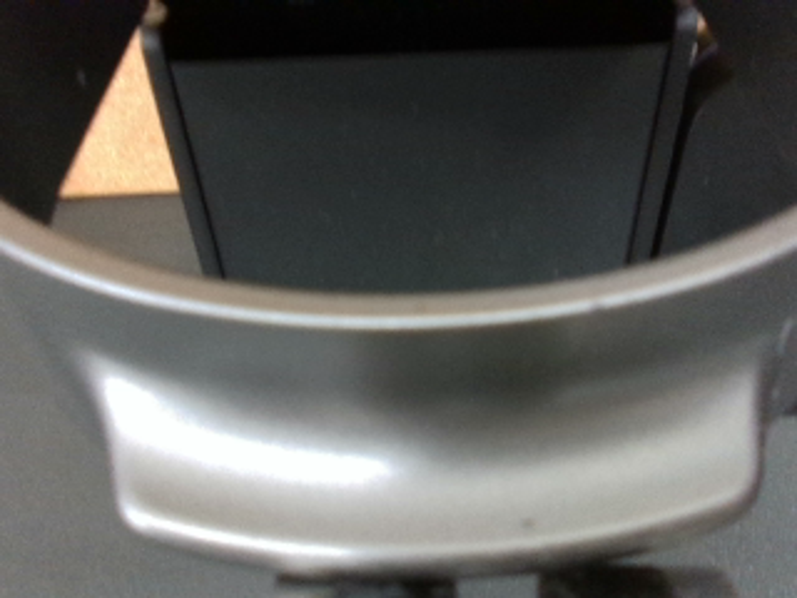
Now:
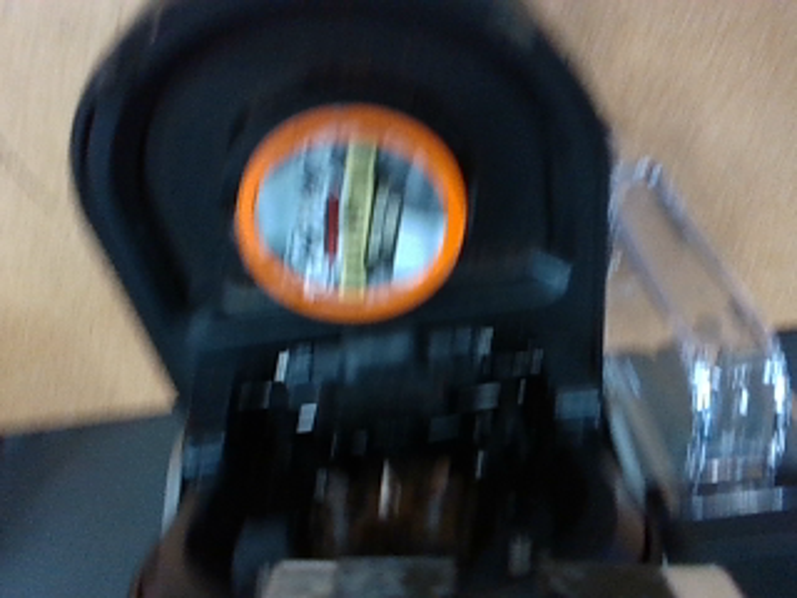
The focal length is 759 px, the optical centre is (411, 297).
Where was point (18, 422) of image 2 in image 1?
out of view
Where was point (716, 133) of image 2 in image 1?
out of view
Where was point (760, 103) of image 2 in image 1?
out of view
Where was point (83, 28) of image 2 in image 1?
out of view
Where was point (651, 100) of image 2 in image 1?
out of view
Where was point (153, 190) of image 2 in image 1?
out of view
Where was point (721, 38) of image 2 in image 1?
out of view
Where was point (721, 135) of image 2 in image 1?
out of view
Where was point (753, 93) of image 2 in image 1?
out of view
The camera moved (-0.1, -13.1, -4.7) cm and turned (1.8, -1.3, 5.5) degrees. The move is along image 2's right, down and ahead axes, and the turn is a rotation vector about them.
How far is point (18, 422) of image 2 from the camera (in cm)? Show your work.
Match in image 1: out of view, so can't triangulate
Depth ≈ 60.5 cm
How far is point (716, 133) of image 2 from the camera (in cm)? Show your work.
Match in image 1: out of view, so can't triangulate
Depth ≈ 47.4 cm
